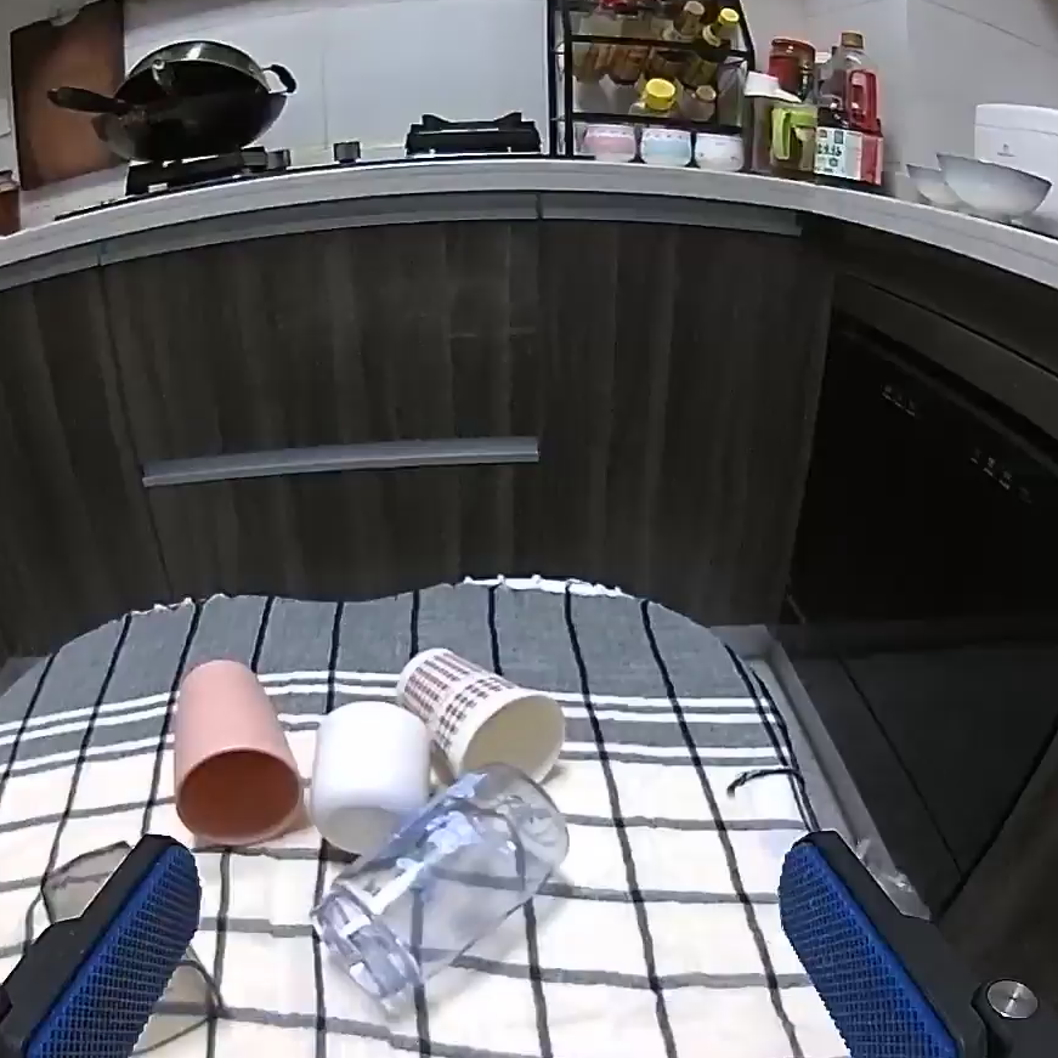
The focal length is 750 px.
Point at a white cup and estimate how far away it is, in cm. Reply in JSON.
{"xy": [480, 720], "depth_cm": 40.2}
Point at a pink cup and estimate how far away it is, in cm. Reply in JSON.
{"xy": [237, 792], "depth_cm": 42.0}
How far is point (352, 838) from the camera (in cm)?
39.2
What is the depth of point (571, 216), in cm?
84.7
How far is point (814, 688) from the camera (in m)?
1.078
